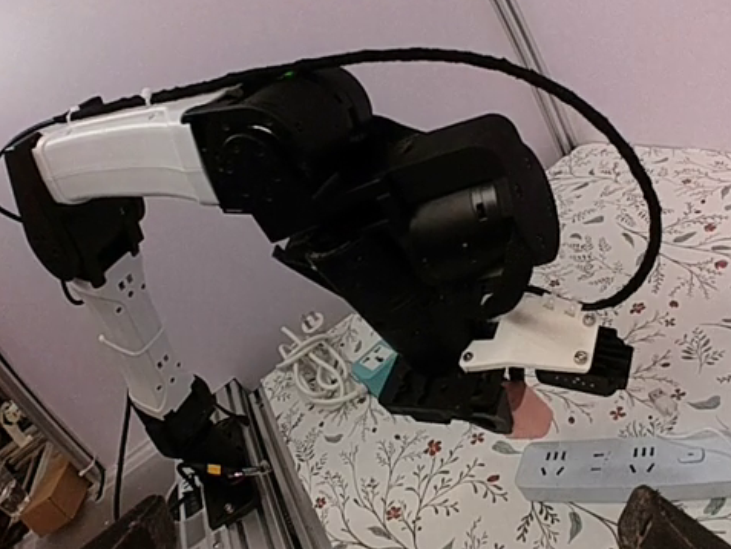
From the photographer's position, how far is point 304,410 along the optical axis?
65.2 centimetres

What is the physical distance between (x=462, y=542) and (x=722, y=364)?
26.4 centimetres

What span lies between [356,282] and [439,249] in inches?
2.12

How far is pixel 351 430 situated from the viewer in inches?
22.54

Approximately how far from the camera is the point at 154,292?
2.446 feet

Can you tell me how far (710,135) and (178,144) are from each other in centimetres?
70.5

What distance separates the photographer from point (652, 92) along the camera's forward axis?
671mm

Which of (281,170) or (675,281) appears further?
(675,281)

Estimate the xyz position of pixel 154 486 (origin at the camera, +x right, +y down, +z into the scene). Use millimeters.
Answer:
(-305, 304, 669)

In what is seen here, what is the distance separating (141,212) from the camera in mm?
427

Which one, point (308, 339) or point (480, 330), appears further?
point (308, 339)

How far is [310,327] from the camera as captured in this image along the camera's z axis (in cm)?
73.2

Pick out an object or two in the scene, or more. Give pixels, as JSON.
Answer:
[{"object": "coiled white cable", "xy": [305, 355]}]

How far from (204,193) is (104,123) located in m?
0.096

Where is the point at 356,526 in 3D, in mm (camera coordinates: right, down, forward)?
(-10, 234, 448)

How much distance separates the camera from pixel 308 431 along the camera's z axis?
24.05 inches

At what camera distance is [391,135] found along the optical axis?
0.858 ft

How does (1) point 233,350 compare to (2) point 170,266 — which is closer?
(2) point 170,266
